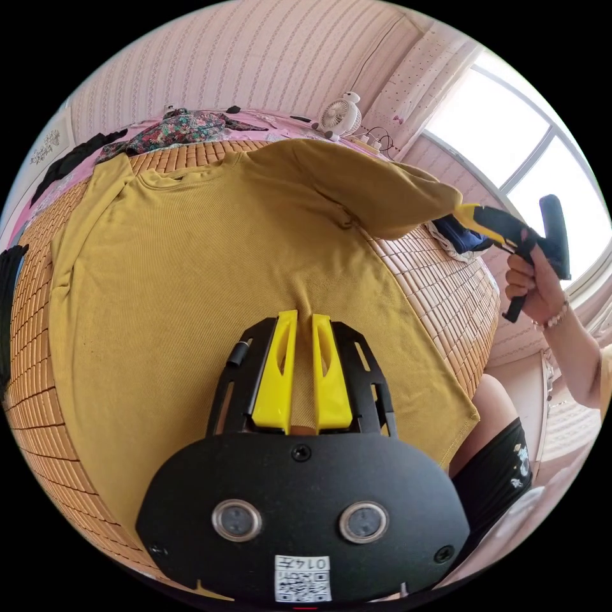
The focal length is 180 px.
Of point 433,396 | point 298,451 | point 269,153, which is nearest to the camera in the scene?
point 298,451

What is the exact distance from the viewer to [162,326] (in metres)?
0.130

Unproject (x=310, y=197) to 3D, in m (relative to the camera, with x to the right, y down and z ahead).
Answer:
(0.002, -0.192, 0.268)

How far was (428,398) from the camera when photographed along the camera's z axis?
18.2 cm

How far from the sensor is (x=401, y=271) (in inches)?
11.04

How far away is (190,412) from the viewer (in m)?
0.111

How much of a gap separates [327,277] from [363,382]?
0.504 feet

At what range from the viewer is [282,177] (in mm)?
271

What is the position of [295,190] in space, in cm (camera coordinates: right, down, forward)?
(-2.4, -20.6, 26.7)

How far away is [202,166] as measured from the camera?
251 mm

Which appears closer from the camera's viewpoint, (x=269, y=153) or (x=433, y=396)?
(x=433, y=396)

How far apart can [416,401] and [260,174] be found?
0.430 meters

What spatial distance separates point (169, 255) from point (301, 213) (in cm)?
19.3

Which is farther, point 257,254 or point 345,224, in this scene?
point 345,224

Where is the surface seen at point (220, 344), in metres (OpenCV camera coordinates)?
(-0.077, 0.029, 0.143)

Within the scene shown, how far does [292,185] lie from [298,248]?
0.502ft

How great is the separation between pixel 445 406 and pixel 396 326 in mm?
141

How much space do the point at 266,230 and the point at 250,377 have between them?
0.195 meters

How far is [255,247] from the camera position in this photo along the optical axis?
0.197 m

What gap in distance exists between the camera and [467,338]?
0.952 feet

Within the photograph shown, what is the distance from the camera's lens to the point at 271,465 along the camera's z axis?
4.1 cm

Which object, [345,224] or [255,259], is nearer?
[255,259]

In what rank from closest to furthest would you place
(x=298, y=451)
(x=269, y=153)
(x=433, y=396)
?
(x=298, y=451) → (x=433, y=396) → (x=269, y=153)
